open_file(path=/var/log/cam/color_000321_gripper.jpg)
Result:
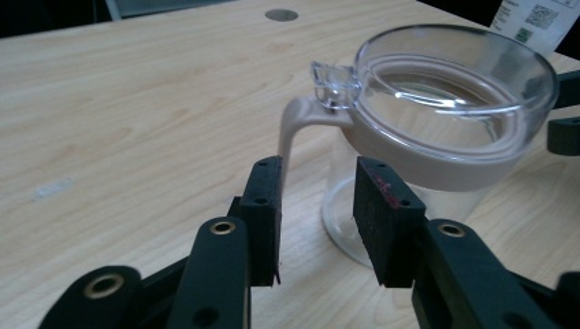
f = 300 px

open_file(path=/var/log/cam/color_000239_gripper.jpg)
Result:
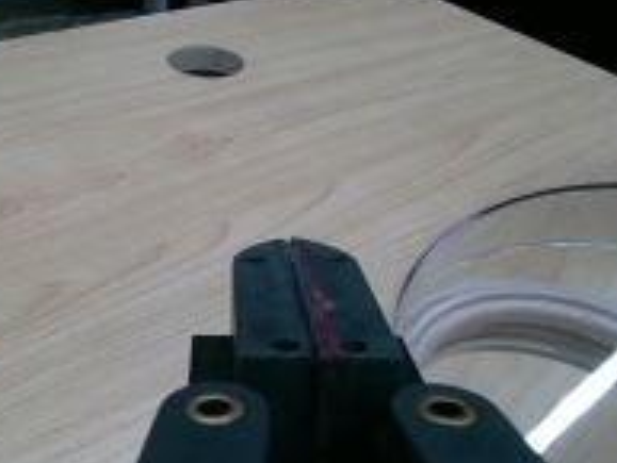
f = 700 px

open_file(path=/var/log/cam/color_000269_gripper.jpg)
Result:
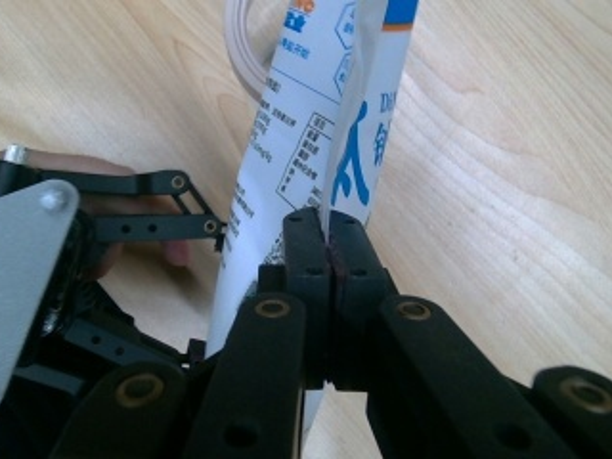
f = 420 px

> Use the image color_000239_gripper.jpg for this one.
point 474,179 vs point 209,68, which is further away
From the camera's viewpoint, the farther of point 474,179 and point 209,68 is point 209,68.
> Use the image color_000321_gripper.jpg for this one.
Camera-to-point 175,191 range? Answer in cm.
Point 175,191 sits 20.4 centimetres from the camera.
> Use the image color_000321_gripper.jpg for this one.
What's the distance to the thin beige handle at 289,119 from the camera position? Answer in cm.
The thin beige handle at 289,119 is at a depth of 12.9 centimetres.
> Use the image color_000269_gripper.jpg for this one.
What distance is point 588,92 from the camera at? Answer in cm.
The distance between the camera and point 588,92 comes out to 27.2 centimetres.
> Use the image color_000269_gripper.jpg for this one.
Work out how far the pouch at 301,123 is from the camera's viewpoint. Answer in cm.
The range from the camera to the pouch at 301,123 is 13.2 centimetres.
